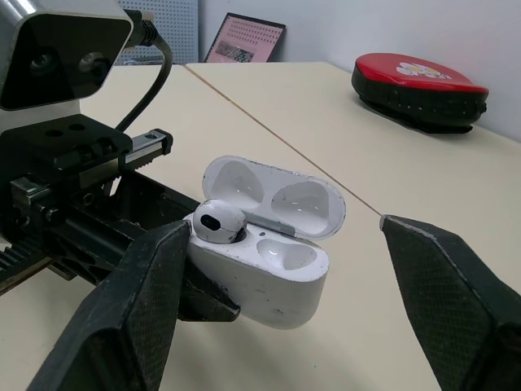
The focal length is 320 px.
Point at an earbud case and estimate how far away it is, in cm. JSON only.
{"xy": [272, 272], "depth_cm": 9.1}
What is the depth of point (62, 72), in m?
0.110
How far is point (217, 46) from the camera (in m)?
1.011
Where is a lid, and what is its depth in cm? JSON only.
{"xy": [294, 204], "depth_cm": 11.0}
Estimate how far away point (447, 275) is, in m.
0.067
